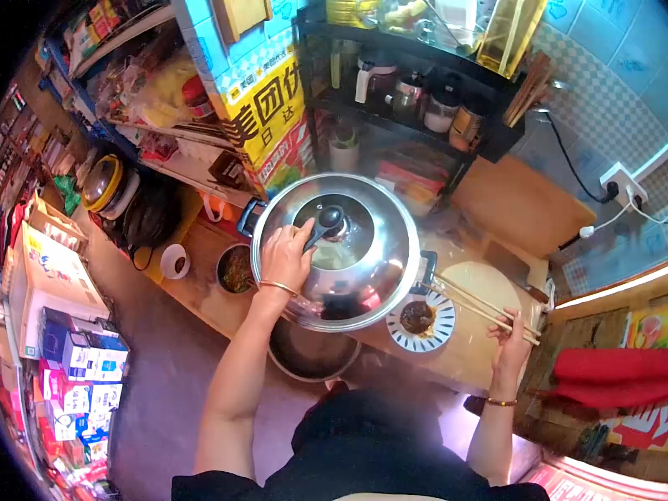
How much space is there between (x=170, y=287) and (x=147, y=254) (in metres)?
0.266

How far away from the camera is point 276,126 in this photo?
19.59 inches

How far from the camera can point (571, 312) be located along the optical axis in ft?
2.267

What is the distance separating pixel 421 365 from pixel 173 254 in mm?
1083

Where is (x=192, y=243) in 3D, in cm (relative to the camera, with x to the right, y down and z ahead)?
(-66.7, -3.6, 107.4)

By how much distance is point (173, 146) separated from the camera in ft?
2.620

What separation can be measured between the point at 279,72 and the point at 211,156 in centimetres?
58.1

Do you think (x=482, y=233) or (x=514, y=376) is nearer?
(x=514, y=376)

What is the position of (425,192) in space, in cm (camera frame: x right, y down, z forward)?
(25.4, -16.7, 68.0)

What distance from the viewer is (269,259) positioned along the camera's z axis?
380 mm

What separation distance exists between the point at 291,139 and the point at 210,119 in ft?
0.680

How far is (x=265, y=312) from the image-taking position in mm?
342

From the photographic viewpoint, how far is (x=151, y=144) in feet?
2.525

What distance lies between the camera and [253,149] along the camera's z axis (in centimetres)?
46.3

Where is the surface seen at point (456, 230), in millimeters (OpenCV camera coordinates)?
(397, -68, 768)

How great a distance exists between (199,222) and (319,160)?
724mm

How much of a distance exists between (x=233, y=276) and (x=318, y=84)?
2.433 ft

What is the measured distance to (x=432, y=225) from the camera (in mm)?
765

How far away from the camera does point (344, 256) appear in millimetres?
638
